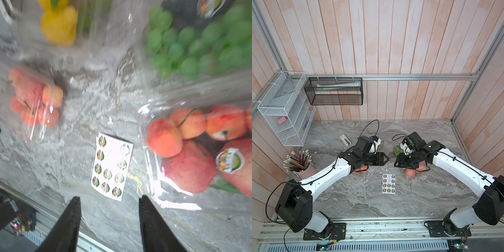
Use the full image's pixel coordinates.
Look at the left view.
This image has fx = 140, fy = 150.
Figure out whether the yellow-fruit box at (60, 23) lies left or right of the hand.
Left
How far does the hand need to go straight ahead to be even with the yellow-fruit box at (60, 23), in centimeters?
21.7 centimeters
